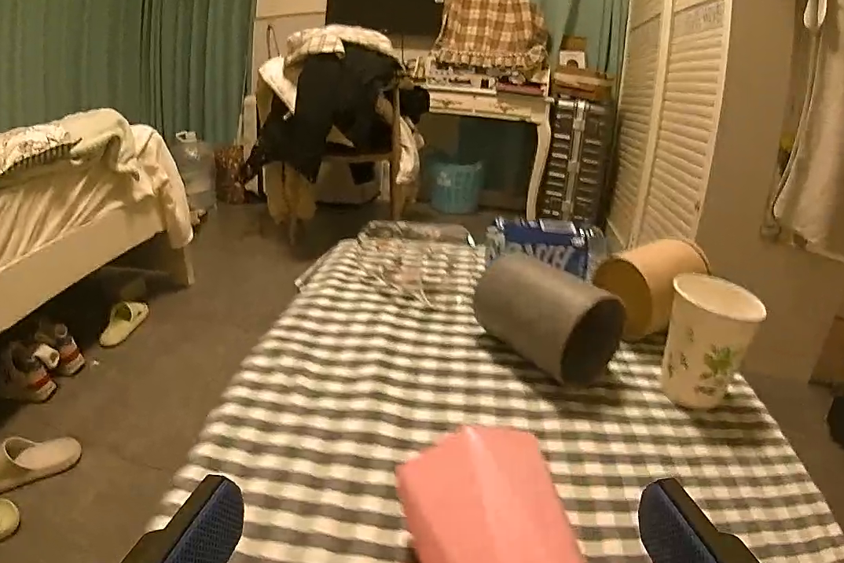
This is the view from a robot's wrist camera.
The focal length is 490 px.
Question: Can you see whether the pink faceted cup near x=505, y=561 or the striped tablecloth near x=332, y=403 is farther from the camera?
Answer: the striped tablecloth

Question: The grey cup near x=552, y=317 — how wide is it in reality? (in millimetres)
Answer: 67 mm

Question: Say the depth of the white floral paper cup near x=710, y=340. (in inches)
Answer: 11.3 in

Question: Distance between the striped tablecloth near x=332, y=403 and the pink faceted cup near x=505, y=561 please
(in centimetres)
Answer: 17.7 cm

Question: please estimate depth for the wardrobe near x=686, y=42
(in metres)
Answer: 1.379 m

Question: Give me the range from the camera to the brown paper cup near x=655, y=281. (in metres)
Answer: 0.362 m

